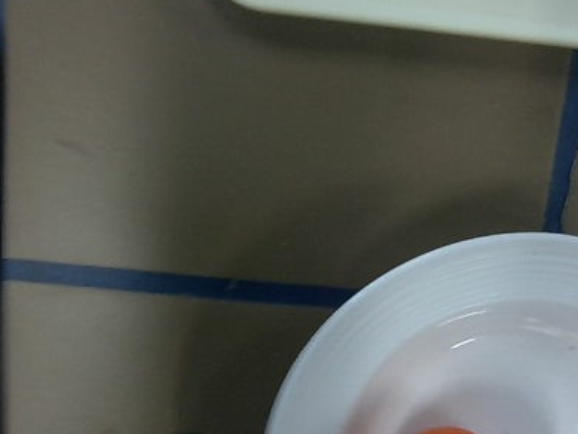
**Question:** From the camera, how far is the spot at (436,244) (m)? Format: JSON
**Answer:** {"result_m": 0.33}

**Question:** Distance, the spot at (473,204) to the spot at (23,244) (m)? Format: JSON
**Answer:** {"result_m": 0.21}

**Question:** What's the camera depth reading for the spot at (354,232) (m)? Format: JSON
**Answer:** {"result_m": 0.33}

